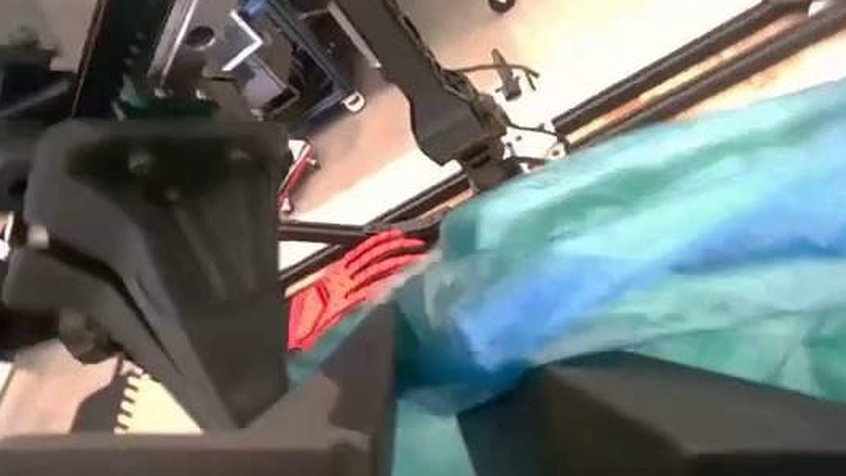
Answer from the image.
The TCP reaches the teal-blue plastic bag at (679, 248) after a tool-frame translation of 0.038 m right, 0.025 m up and 0.022 m back.
